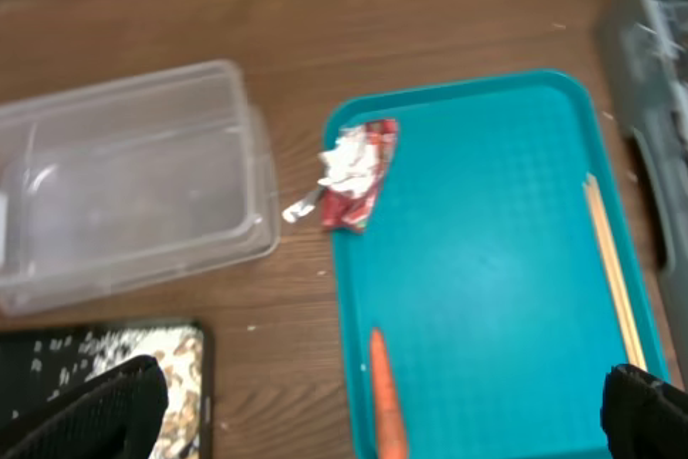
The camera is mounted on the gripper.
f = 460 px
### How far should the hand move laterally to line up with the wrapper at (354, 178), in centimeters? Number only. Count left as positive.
3.3

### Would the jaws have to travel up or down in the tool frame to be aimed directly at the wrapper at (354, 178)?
down

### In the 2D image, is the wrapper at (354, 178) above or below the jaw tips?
above

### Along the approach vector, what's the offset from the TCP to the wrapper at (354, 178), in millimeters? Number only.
392

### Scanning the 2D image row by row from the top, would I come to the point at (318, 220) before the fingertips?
yes

